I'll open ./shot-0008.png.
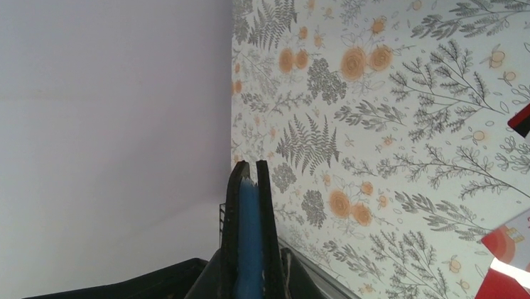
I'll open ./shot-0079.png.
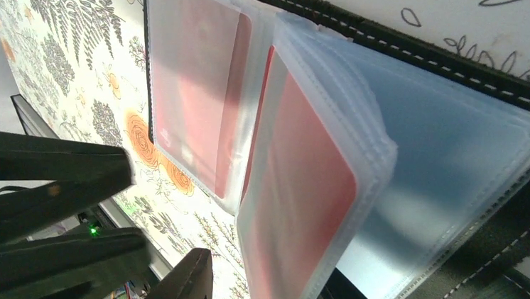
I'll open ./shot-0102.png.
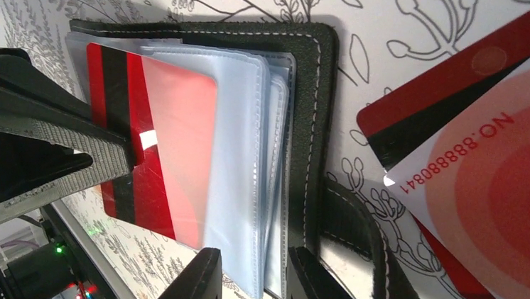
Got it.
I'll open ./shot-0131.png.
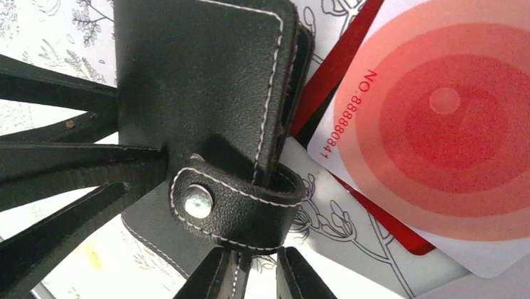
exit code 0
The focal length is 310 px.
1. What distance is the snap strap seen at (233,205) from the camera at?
0.081 metres.
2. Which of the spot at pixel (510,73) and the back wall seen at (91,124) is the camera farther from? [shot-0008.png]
The back wall seen at (91,124).
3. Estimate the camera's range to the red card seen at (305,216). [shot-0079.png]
0.069 metres.
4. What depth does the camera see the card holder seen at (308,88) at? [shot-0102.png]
0.081 metres.
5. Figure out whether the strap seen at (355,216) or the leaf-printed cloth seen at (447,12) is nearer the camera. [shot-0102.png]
The leaf-printed cloth.
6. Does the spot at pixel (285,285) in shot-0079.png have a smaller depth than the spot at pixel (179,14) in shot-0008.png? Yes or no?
Yes.
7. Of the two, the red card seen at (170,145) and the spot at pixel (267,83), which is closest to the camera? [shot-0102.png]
The spot at pixel (267,83).
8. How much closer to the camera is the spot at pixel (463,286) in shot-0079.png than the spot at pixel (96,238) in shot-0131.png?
0.120 metres.
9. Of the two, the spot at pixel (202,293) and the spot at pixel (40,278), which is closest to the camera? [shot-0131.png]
The spot at pixel (202,293).
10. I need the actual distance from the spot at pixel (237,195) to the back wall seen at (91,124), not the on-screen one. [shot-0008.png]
0.601 metres.
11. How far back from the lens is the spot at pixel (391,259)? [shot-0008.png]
0.380 metres.
